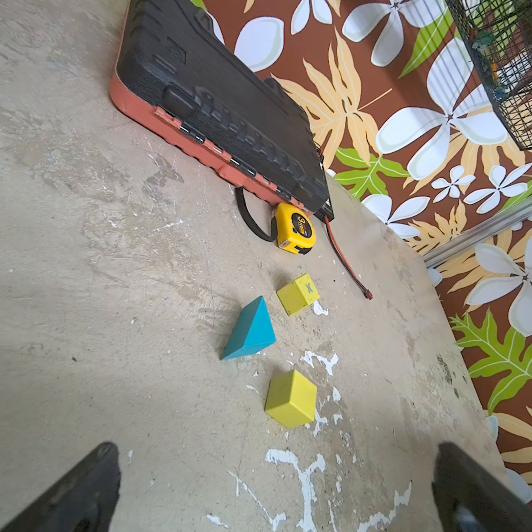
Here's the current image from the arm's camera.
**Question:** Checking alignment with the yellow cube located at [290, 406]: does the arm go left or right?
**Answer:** Right.

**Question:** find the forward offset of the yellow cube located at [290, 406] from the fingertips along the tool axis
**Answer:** 0.123 m.

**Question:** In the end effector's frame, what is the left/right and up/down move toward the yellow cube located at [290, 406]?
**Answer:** 0.013 m to the right and 0.109 m down.

